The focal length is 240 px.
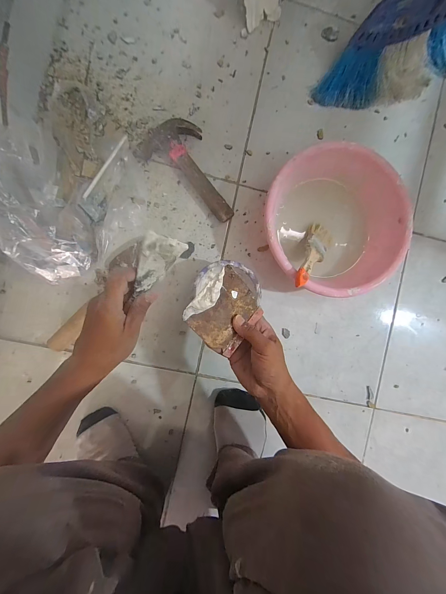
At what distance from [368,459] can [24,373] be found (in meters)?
0.739

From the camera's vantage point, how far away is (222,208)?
1.546 ft

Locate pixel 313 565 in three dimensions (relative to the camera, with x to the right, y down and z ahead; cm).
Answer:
(4.7, 14.0, 12.5)

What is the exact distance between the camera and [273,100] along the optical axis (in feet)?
1.642

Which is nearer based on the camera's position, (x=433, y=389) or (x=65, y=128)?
(x=65, y=128)

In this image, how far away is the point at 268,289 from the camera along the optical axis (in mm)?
514

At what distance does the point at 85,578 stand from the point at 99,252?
425 mm

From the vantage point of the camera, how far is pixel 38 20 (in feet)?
1.363

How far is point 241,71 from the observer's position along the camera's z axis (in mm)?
492

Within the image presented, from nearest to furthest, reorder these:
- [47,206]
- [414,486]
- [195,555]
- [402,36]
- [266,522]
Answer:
[266,522], [195,555], [47,206], [402,36], [414,486]

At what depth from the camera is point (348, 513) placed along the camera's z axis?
5.42 inches

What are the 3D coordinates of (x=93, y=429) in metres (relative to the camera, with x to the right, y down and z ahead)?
(-0.242, 0.247, 0.447)

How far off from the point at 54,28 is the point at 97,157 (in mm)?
249

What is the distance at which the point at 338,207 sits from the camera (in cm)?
49.8

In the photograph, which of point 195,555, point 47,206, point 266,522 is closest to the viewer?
point 266,522

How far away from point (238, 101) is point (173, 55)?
0.152 metres

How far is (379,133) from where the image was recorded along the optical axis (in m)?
0.527

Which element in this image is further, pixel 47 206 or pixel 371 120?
pixel 371 120

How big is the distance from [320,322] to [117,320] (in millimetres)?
410

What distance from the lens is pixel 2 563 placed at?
0.382ft

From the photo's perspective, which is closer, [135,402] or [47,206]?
[47,206]

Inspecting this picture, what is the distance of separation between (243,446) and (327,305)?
330 millimetres

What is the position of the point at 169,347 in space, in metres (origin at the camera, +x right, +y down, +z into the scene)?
(-0.109, 0.102, 0.489)
